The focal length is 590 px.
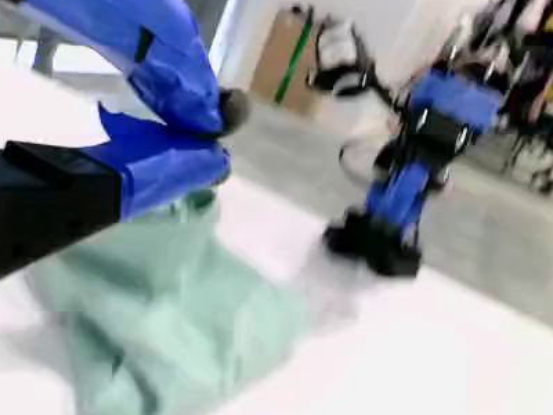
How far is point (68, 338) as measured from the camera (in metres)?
0.251

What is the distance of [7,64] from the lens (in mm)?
470

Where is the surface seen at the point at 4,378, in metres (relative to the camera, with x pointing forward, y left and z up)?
(0.230, 0.097, -0.067)

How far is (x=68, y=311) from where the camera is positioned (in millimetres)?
259

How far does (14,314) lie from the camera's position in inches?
10.10

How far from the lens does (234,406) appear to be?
0.239 m

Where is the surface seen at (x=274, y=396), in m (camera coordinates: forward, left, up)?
(0.247, 0.000, -0.082)

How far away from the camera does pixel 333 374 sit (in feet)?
0.866

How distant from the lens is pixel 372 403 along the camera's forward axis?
0.255 metres

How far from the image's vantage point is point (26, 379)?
0.232 m

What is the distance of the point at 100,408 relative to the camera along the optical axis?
228 millimetres
